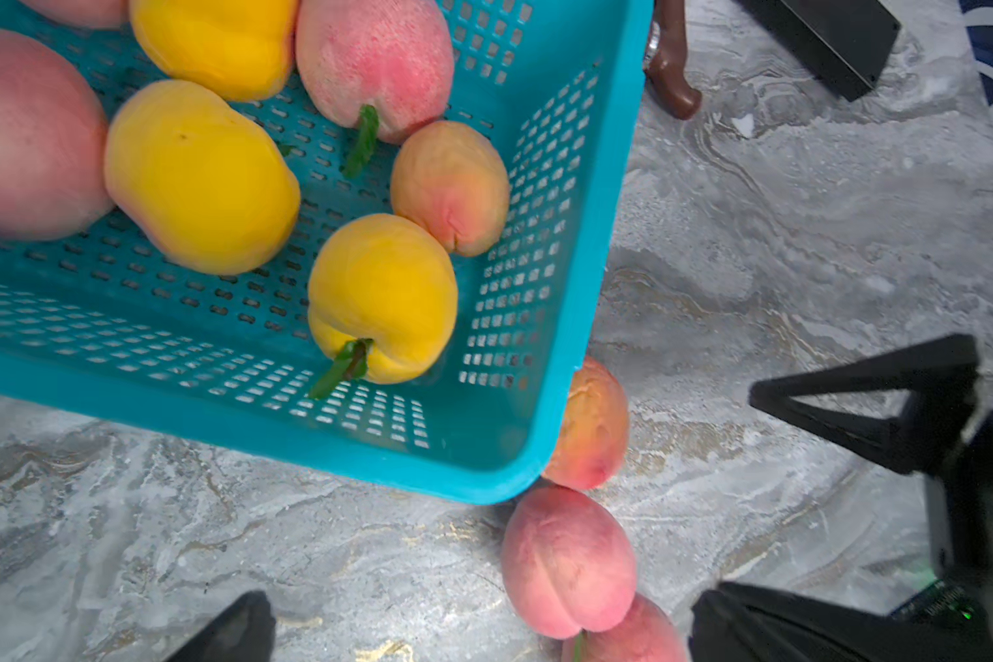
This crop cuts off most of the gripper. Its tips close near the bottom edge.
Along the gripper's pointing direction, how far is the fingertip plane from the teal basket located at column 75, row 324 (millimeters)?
Roughly 122 mm.
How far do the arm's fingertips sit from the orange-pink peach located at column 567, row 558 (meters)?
0.140 m in a straight line.
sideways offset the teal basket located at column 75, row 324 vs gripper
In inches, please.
Best guess: 7.2 in to the left.
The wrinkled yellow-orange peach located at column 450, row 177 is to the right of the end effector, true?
No.
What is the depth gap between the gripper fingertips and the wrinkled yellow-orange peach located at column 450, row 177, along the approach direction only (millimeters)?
173 mm from the fingertips.
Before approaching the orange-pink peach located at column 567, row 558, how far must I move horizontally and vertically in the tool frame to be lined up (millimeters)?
Move 42 mm to the right and 93 mm down.
